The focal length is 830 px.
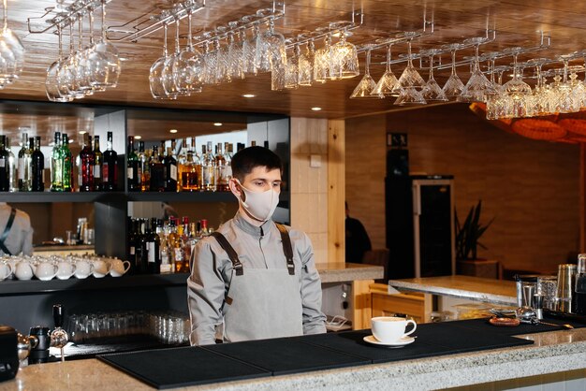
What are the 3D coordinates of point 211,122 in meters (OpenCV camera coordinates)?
(-0.61, -0.54, 6.10)

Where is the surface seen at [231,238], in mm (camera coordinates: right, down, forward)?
(-261, 185, 3516)

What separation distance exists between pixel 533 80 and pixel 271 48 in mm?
2322

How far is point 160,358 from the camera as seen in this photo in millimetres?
2576

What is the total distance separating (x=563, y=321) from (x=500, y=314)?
26 cm

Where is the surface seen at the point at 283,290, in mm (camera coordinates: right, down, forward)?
(-42, 402, 3494)

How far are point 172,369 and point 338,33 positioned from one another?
1480 millimetres

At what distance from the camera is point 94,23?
10.2ft

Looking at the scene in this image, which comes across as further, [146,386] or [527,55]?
[527,55]

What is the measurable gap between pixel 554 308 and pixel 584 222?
7.15 m

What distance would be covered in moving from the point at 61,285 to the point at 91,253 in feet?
2.35

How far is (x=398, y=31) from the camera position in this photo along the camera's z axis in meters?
3.35

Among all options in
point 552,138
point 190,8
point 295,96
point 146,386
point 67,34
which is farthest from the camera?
point 552,138

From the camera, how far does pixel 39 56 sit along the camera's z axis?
369 centimetres

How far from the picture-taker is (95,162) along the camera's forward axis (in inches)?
213

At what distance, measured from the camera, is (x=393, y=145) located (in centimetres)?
1122

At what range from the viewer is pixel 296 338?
2.95 m

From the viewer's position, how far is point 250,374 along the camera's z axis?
233cm

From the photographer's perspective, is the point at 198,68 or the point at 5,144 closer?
the point at 198,68

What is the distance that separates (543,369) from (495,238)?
978cm

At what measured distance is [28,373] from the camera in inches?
95.4

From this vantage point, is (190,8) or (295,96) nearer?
(190,8)

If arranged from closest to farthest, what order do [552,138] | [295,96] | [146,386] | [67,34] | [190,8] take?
[146,386]
[190,8]
[67,34]
[295,96]
[552,138]
